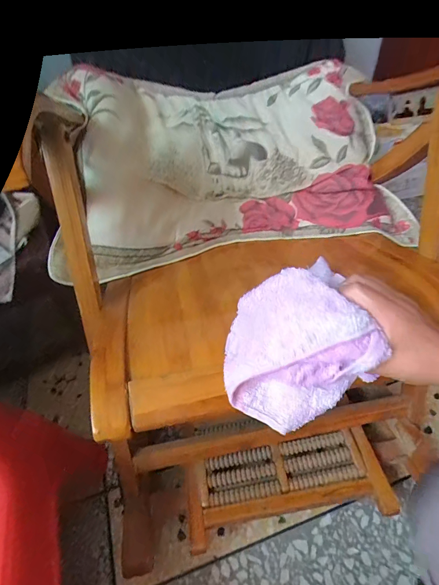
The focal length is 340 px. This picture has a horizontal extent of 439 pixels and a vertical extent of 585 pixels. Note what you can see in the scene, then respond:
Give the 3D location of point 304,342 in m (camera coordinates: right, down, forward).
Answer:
(0.076, 0.044, 0.298)

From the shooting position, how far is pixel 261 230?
23.81 inches

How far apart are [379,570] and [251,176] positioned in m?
0.678

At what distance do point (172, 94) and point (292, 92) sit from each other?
0.220 metres

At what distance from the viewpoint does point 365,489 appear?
513 mm

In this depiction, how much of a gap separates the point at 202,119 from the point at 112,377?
49.4 cm

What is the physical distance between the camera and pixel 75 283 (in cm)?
41.9

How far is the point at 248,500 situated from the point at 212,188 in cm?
52.1

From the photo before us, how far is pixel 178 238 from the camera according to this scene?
1.888 feet

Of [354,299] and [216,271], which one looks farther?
[216,271]

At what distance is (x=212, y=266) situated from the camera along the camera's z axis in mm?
525

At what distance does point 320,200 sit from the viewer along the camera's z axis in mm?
618

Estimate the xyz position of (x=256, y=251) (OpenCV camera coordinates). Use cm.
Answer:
(6.3, -6.8, 56.2)

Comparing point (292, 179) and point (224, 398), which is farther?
point (292, 179)

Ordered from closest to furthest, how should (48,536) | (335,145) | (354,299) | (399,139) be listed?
(354,299), (48,536), (335,145), (399,139)

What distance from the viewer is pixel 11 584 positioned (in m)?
0.319

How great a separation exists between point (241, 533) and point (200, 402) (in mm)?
382

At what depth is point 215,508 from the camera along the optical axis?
511 millimetres

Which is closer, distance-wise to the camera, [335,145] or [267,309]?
[267,309]

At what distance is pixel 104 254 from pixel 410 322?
1.358 ft

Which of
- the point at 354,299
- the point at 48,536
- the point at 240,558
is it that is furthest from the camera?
the point at 240,558

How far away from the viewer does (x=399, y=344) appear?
30.5 cm

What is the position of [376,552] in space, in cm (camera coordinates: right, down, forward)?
(25.3, 41.8, 54.0)
